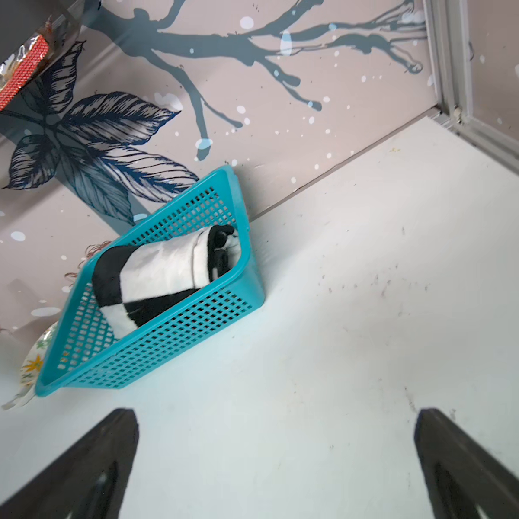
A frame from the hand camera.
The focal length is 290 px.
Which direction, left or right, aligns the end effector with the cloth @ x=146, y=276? left
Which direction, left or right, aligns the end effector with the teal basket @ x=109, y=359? left
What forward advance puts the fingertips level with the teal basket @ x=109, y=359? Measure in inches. 9.3 in
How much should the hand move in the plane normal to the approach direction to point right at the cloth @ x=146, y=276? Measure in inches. 7.3 in left, 4.9 in down
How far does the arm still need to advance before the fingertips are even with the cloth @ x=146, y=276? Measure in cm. 30.5 cm
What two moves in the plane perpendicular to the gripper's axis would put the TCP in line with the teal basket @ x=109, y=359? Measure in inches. 8.9 in left, 8.2 in down
